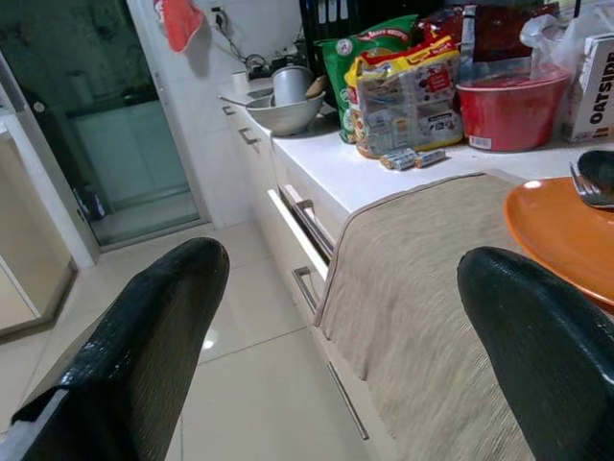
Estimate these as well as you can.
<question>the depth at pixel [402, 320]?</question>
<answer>318 millimetres</answer>
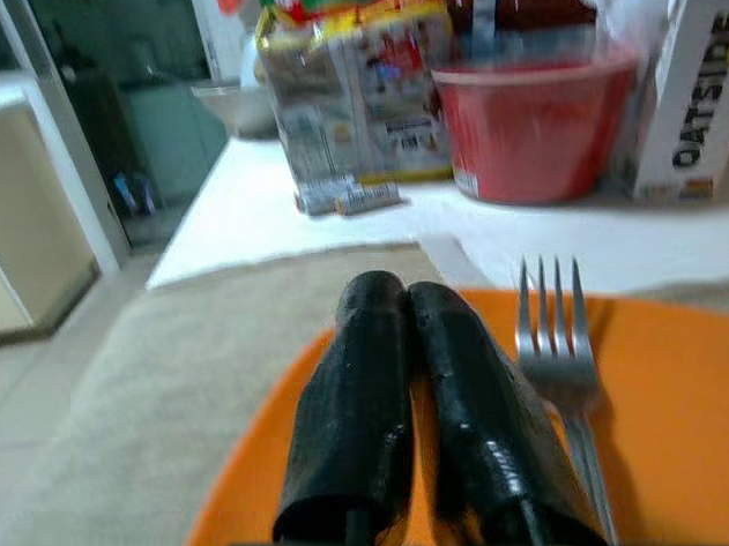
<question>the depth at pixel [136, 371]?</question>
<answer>205 millimetres</answer>
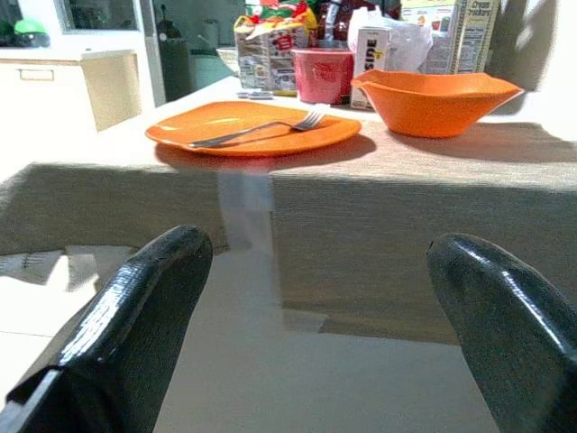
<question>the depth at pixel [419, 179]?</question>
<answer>300 millimetres</answer>
